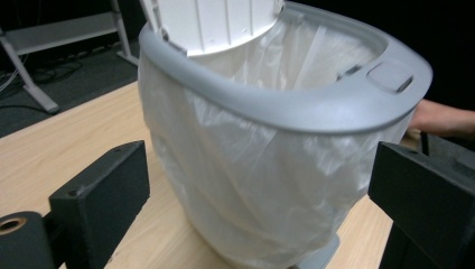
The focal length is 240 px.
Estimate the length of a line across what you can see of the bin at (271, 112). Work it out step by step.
Physical span ≈ 18.8 cm
Opposite edges: (157, 155), (410, 115)
Span in the image = √((410 - 157)² + (155 - 115)²) = 256 px
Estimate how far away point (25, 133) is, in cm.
44.6
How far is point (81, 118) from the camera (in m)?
0.489
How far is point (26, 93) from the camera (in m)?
1.793
